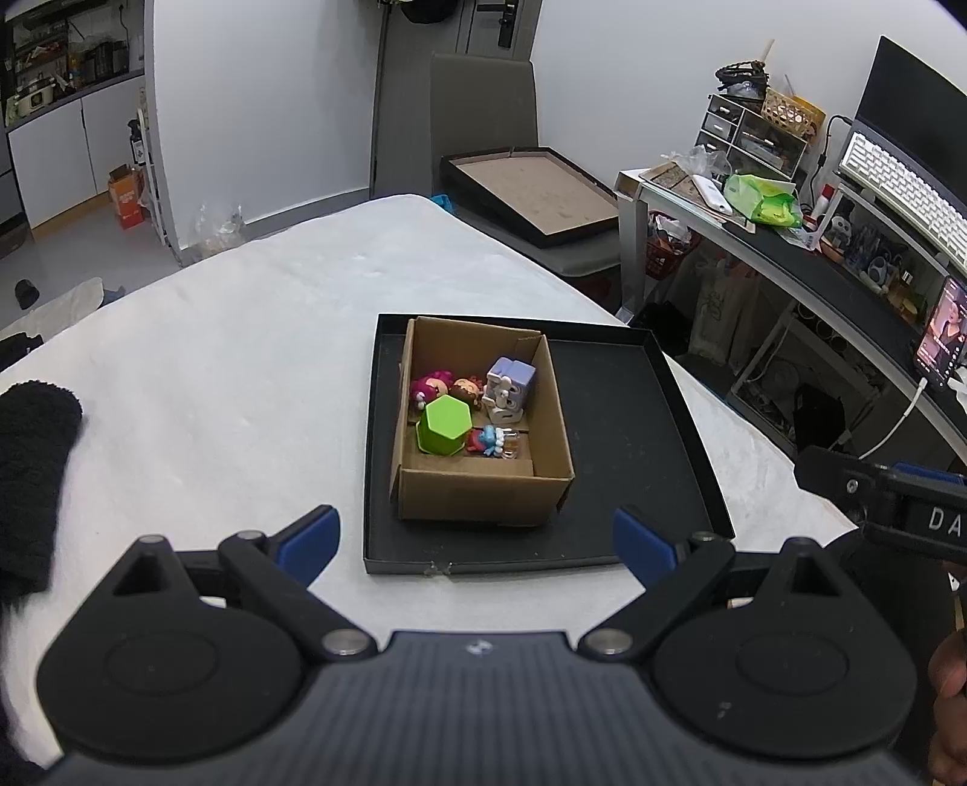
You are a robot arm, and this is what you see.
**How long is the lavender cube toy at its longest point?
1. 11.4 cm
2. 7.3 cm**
2.

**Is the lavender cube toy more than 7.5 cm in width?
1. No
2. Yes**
1.

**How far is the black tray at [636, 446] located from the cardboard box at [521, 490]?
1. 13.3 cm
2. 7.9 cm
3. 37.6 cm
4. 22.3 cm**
4.

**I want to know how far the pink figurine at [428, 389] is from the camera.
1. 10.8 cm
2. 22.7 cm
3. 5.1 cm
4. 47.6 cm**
4.

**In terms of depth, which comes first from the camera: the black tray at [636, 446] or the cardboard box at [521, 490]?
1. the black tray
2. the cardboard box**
2.

